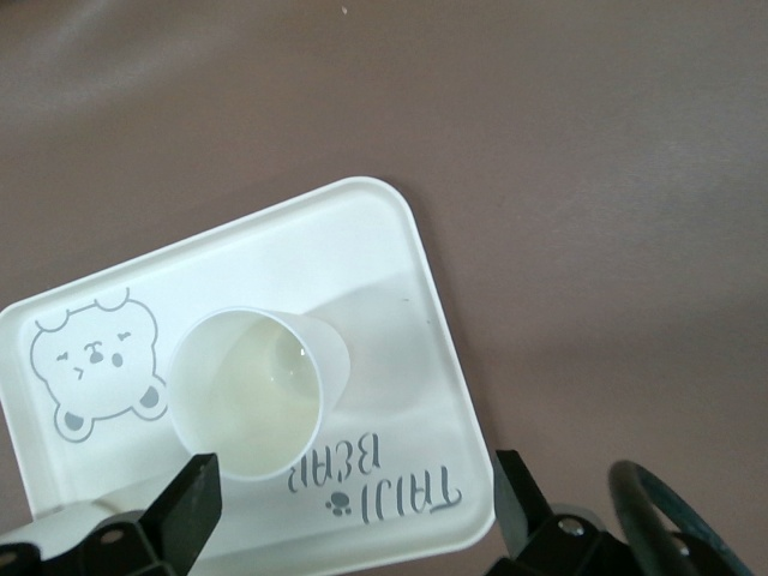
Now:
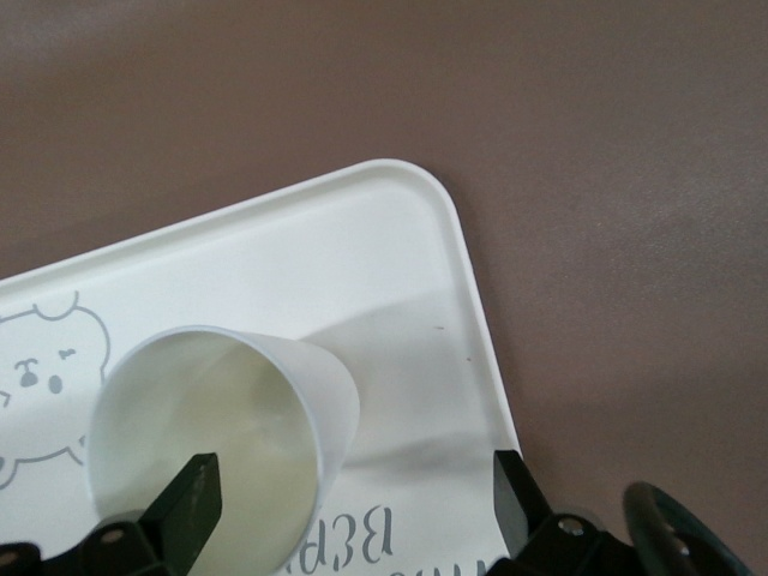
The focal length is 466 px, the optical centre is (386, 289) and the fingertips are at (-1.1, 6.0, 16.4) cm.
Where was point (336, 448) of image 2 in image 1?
[334, 392]
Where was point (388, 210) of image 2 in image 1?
[361, 214]
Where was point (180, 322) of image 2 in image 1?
[214, 306]
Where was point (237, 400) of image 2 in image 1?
[260, 361]
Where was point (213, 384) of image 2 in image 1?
[242, 349]
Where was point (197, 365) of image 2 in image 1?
[231, 335]
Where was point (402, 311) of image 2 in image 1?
[377, 288]
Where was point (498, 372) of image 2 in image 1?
[449, 330]
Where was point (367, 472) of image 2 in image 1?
[358, 408]
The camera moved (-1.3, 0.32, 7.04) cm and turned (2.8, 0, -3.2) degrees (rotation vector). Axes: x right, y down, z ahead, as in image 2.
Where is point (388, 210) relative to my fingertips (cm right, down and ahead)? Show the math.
Same point in image 1: (361, 214)
Lens distortion: small
Without the rotation = (361, 214) rotated by (-2.8, 0, 3.2) degrees = (365, 236)
Shift in y = 236 - 210 = 26 px
Pixels from centre = 236 - 289 = -53 px
Depth = (focal length * move down - pixels from centre * move ahead) / shift = (466 * 0.32 - (-53) * 7.04) / 26 = (149.12 - (-373.12)) / 26 = 522.24 / 26 = 20.1 cm
Right of the camera = (x - centre x) * depth / focal length = (388 - 386) * 20.1 / 466 = 0.1 cm
Down from the camera = (y - centre y) * depth / focal length = (210 - 289) * 20.1 / 466 = -3.4 cm
Offset = (right, down, depth) - fingertips = (0.1, -3.4, 20.1) - (-1.1, 6.0, 16.4) = (1.2, -9.4, 3.7) cm
Between the fingers? no
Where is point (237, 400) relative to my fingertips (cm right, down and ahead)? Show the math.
Same point in image 1: (260, 361)
Lens distortion: small
Without the rotation = (260, 361) rotated by (-2.8, 0, 3.2) degrees = (254, 377)
Shift in y = 377 - 400 = -23 px
Pixels from centre = 377 - 289 = 88 px
Depth = (focal length * move down - pixels from centre * move ahead) / shift = (466 * 0.32 - 88 * 7.04) / (-23) = (149.12 - 619.52) / (-23) = -470.4 / (-23) = 20.5 cm
Right of the camera = (x - centre x) * depth / focal length = (237 - 386) * 20.5 / 466 = -6.6 cm
Down from the camera = (y - centre y) * depth / focal length = (400 - 289) * 20.5 / 466 = 4.9 cm
Offset = (right, down, depth) - fingertips = (-6.6, 4.9, 20.5) - (-1.1, 6.0, 16.4) = (-5.5, -1.1, 4.1) cm
Between the fingers? no
